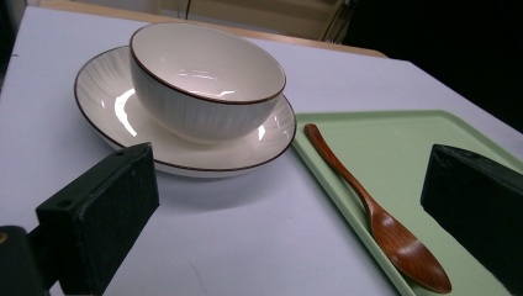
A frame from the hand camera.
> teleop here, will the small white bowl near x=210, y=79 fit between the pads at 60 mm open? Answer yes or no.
no
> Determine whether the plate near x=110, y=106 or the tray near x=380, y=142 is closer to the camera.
The plate, I think.
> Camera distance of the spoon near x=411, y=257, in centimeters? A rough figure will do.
Looks like 20 cm.
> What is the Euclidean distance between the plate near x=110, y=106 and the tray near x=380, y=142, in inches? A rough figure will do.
Approximately 12 in.
